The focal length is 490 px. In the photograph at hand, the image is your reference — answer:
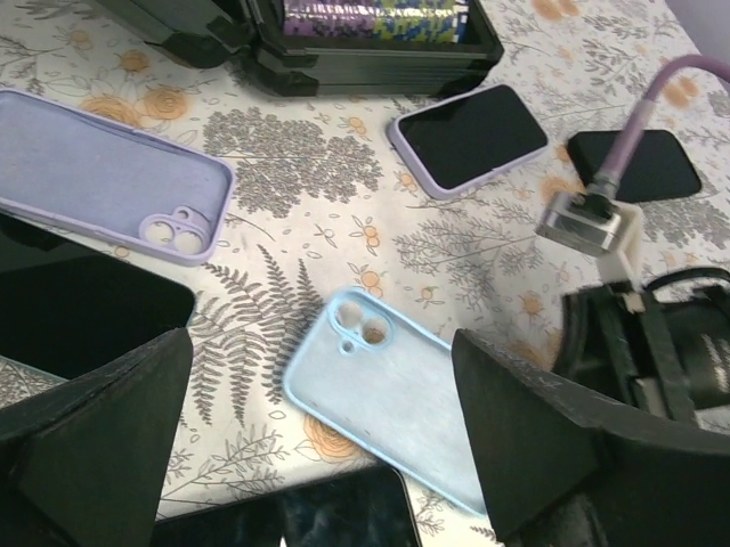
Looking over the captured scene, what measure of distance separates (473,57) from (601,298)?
0.221 meters

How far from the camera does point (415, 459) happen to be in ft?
0.964

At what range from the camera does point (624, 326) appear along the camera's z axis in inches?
10.57

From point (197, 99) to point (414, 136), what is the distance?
16.3 cm

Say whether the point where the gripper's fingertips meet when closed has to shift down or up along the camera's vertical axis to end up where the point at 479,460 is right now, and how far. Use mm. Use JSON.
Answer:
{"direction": "down", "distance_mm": 26}

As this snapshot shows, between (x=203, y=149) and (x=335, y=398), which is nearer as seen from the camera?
(x=335, y=398)

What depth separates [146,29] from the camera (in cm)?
25.8

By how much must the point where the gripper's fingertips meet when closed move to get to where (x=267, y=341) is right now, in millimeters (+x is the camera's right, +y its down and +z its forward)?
(-43, 20, 137)

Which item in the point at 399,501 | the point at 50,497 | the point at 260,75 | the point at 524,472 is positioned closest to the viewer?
the point at 50,497

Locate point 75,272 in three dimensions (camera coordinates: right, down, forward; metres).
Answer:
(-0.155, 0.000, 0.248)

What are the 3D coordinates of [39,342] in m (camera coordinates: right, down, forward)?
(-0.162, 0.034, 0.229)

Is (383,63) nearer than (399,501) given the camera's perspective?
No

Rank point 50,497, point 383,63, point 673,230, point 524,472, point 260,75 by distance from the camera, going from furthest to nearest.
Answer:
1. point 673,230
2. point 383,63
3. point 260,75
4. point 524,472
5. point 50,497

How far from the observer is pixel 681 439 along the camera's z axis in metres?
0.070

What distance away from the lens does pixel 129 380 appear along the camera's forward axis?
100 millimetres

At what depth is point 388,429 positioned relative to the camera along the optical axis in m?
0.294

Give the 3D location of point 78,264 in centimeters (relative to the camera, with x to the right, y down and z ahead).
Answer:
(-15.4, -0.5, 25.0)

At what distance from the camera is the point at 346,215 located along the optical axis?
34.4 centimetres

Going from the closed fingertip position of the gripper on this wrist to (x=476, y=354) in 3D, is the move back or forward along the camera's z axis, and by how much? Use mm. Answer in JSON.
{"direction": "back", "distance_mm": 22}

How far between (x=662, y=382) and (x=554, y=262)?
0.551 feet

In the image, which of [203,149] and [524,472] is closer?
[524,472]

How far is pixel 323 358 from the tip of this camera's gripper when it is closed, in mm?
151

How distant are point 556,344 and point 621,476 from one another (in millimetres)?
328

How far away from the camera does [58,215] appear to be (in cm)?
25.3

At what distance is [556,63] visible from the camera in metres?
0.530

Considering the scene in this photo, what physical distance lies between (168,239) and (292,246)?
0.255ft

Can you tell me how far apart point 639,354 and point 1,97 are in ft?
1.274
